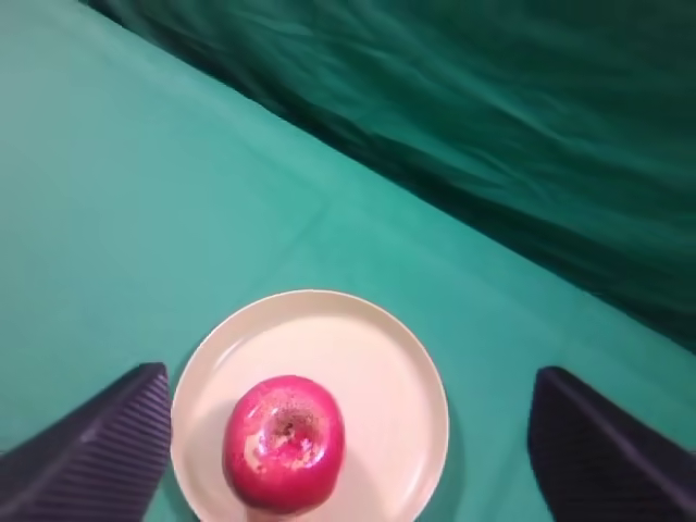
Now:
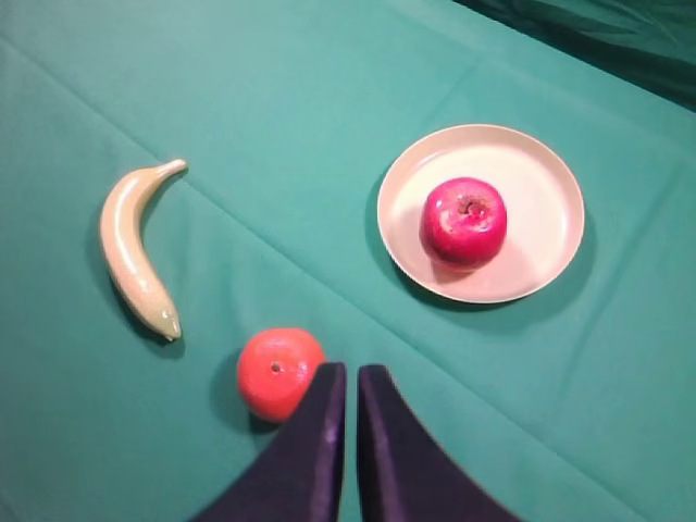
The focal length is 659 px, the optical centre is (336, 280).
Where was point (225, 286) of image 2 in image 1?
out of view
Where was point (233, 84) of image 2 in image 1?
out of view
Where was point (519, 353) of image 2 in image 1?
out of view
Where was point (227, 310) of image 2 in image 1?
out of view
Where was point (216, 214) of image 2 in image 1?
out of view
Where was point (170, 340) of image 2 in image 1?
out of view
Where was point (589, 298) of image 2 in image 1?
out of view
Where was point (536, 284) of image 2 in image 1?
out of view
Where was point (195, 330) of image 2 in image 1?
out of view
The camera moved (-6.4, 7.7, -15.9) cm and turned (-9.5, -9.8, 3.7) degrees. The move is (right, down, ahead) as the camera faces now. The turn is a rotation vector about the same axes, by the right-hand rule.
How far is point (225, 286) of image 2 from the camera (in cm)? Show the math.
Match in image 1: out of view, so can't triangulate
Depth ≈ 53.0 cm
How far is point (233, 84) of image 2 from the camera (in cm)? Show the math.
Match in image 1: out of view, so can't triangulate
Depth ≈ 59.6 cm
